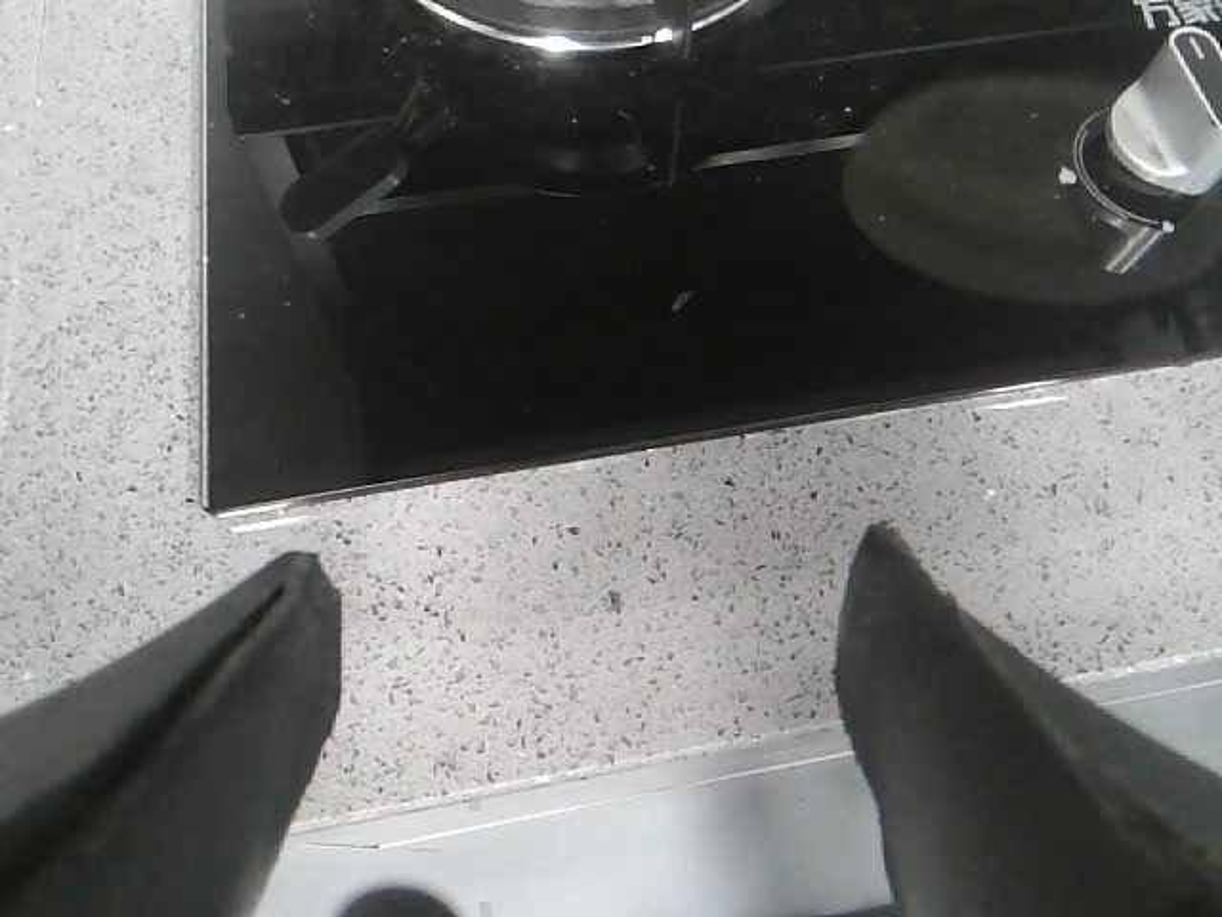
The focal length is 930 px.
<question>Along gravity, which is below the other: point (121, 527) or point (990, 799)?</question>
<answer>Point (121, 527) is lower.</answer>
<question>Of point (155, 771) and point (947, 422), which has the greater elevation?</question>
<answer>Point (155, 771) is higher.</answer>
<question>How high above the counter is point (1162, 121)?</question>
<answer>Its height is 0.03 metres.</answer>
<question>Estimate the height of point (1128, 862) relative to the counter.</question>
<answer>It's 0.19 metres up.</answer>
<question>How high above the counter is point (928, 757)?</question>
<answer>Its height is 0.16 metres.</answer>
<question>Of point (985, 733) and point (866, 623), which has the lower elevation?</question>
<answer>It's point (866, 623).</answer>
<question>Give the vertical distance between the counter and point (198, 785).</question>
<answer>It's 0.17 metres up.</answer>
